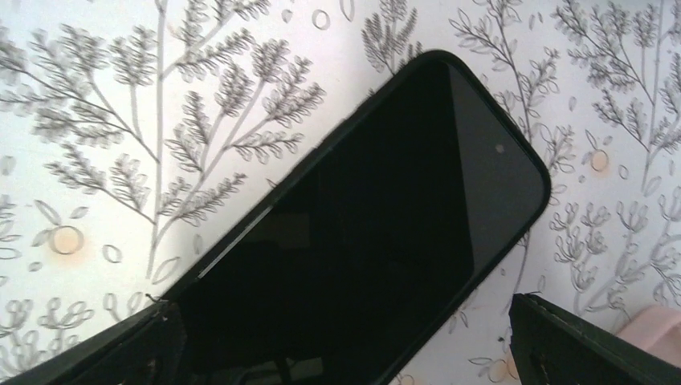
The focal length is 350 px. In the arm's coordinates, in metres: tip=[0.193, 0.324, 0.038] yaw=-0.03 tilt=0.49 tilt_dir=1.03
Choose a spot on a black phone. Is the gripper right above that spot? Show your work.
Black phone: at (361, 241)
Where the gripper would land: (330, 291)
Error right in the picture ≈ 0.011 m
Error up in the picture ≈ 0.017 m
Picture right, in the arm's axes = (cos(yaw), sin(yaw)) = (cos(-0.03), sin(-0.03)) = (1.000, -0.030)
Picture up, in the arm's axes = (-sin(yaw), cos(yaw)) = (0.030, 1.000)
Move = error right × picture right + error up × picture up = 0.011 × (1.000, -0.030) + 0.017 × (0.030, 1.000) = (0.012, 0.017) m
Target = tip + move = (0.193, 0.324) + (0.012, 0.017) = (0.205, 0.341) m
Distance to move = √(0.012² + 0.017²) = 0.021 m
Lined up (within 0.02 m)? 0.021 ≥ 0.02, so no
